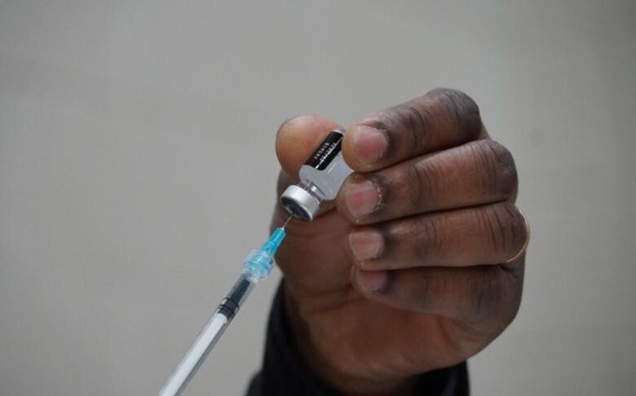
**Looking at the picture, what's the actual width of the vaccine vial (cm)?**
1.5 centimeters.

**How much distance separates the camera from the vaccine vial (cm)?**
27.1 centimeters.

**What is the distance between the camera and the gold ring (cm)?**
27.4 centimeters.

**Estimate the physical length of the silver vial cap seen at (300,203) from the picture. (in cm)**
1.3 centimeters.

**How much distance separates the camera from the silver vial cap seen at (300,203) (cm)?**
26.4 centimeters.

